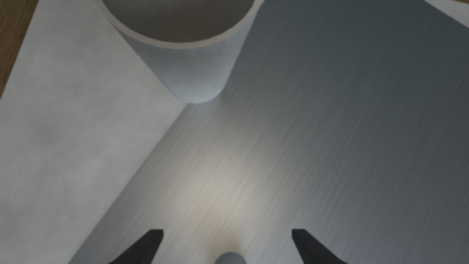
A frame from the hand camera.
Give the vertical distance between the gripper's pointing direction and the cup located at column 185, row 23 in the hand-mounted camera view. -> Up 5.3 inches.
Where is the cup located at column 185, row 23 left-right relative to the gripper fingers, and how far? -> Left 1.4 inches.
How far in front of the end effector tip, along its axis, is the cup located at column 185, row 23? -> ~3.1 inches.
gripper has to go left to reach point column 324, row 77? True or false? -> False.
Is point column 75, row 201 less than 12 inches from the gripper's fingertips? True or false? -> True.
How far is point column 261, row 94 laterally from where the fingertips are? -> Right 1.2 inches.
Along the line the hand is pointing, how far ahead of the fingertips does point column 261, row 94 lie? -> ~3.9 inches.
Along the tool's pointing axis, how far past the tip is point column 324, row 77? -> ~4.2 inches.
